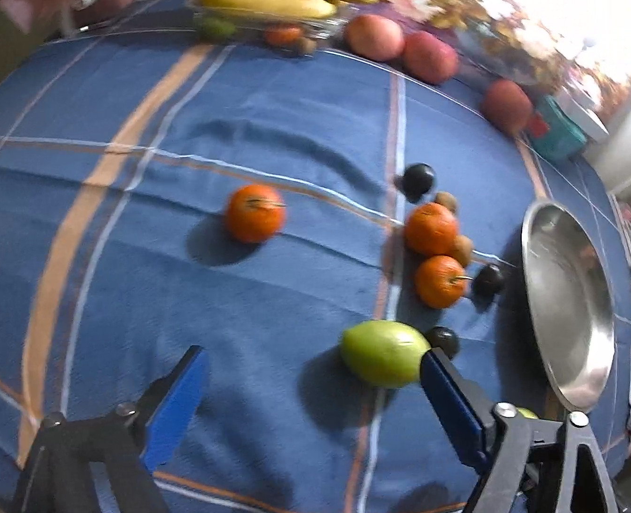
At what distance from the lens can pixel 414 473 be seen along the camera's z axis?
0.14 meters

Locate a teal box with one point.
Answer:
(557,134)

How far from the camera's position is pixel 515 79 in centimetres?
32.0

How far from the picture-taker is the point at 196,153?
0.20m

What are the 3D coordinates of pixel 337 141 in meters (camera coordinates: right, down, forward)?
(0.019, -0.097, 0.230)

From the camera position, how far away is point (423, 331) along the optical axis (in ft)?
0.61

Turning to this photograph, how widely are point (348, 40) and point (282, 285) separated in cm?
31.9

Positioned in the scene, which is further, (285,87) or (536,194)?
(536,194)

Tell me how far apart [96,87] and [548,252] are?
21.34 inches

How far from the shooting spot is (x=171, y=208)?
0.18 m

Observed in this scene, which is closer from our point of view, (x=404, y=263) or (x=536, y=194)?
(x=404, y=263)

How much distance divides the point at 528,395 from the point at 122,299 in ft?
1.08

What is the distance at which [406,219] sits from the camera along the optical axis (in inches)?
8.55

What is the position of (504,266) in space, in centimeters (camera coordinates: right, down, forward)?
(17.6, 0.7, 22.9)

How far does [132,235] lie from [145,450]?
0.15m

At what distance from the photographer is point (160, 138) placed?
0.635ft

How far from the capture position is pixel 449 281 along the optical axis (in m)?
0.18

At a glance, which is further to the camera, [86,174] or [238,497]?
[86,174]
